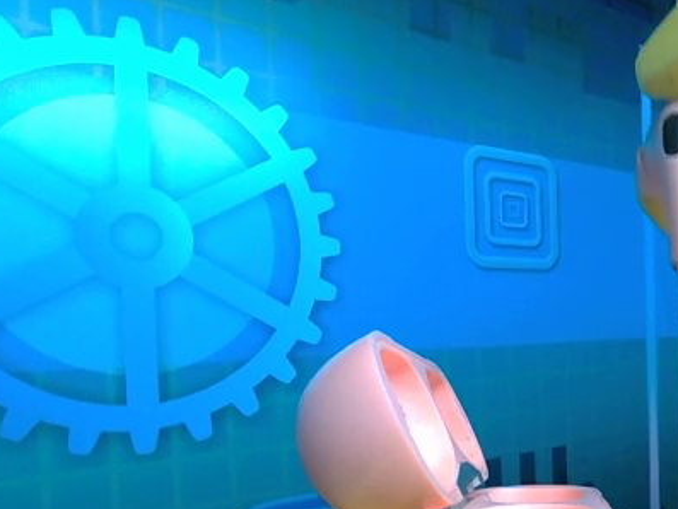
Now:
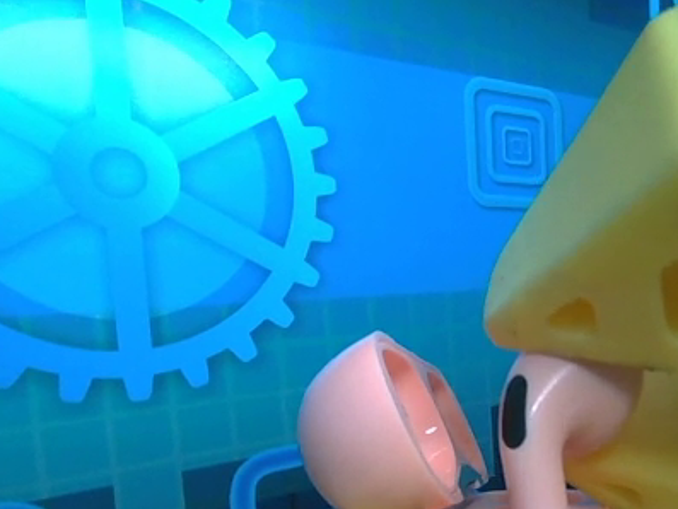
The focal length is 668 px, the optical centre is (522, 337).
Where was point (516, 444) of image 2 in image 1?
moved
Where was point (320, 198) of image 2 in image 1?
[324, 260]
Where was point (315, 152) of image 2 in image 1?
[321, 216]
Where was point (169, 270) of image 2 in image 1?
[179, 328]
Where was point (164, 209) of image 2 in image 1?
[177, 269]
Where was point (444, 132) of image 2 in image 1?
[444, 197]
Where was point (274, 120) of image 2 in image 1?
[283, 186]
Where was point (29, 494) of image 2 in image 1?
out of view
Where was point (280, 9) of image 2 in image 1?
[294, 84]
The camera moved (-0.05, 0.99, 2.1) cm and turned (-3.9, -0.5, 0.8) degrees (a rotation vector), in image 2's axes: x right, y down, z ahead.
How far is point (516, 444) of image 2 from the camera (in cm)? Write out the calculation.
Same point in image 1: it moved, so can't triangulate
Estimated depth ≈ 7.0 cm
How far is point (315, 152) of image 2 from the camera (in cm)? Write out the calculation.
Same point in image 1: (321, 216)
Lens distortion: small
Without the rotation = (321, 216) rotated by (3.9, 0.5, -0.8) degrees = (322, 172)
Disparity in y = 172 - 152 = 20 px
Pixels from centre = 172 - 337 = -165 px
Depth = (focal length × move down - pixels from centre × move ahead) / disparity = (668 × 0.99 - (-165) × 2.1) / 20 = (661.32 - (-346.5)) / 20 = 1007.82 / 20 = 50.4 cm
